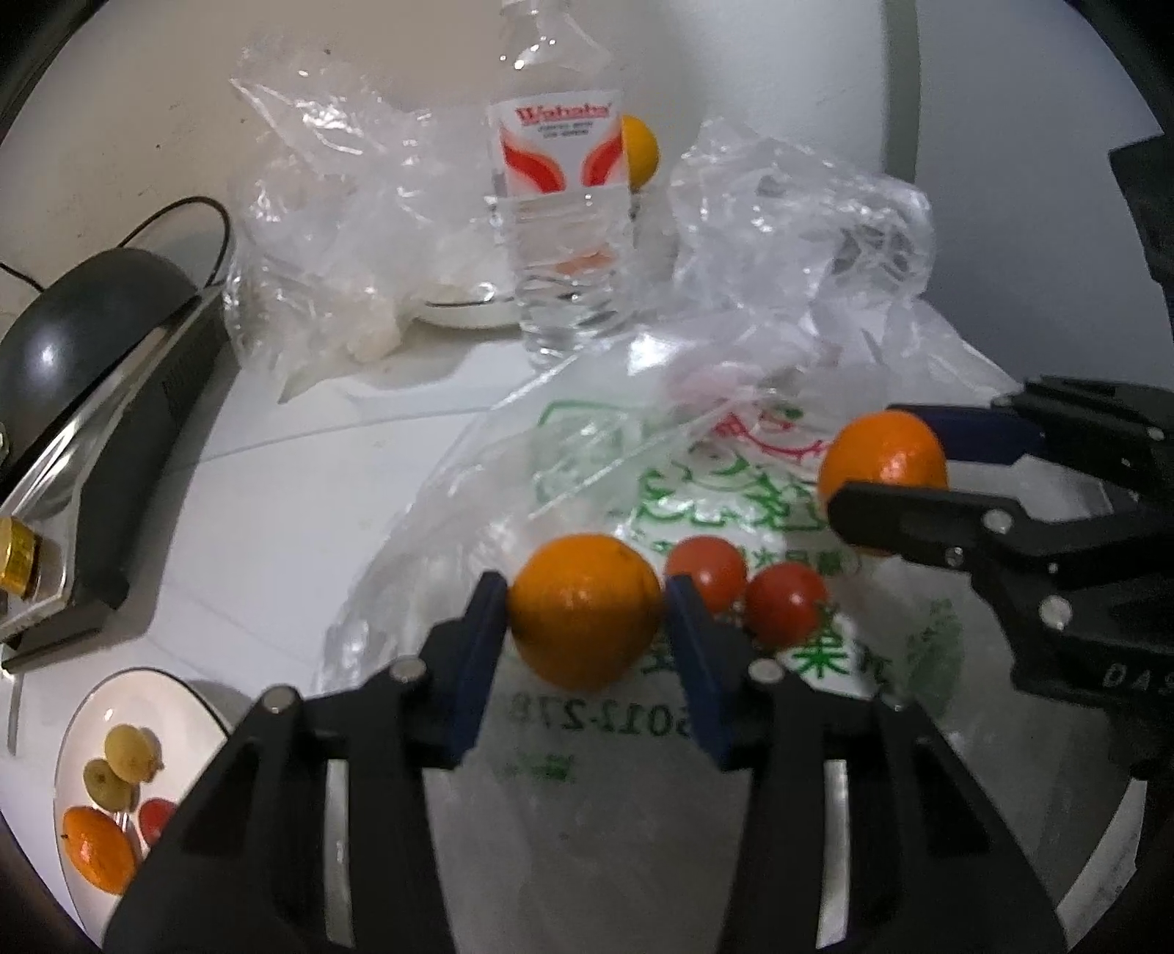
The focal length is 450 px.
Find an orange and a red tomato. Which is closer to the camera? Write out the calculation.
Orange: at (585, 601), depth: about 10.5 cm
Red tomato: at (715, 564), depth: about 13.4 cm
Comparison: 10.5 < 13.4
Answer: orange
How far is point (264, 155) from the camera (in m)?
0.162
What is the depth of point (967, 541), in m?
0.072
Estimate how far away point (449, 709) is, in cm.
6.9
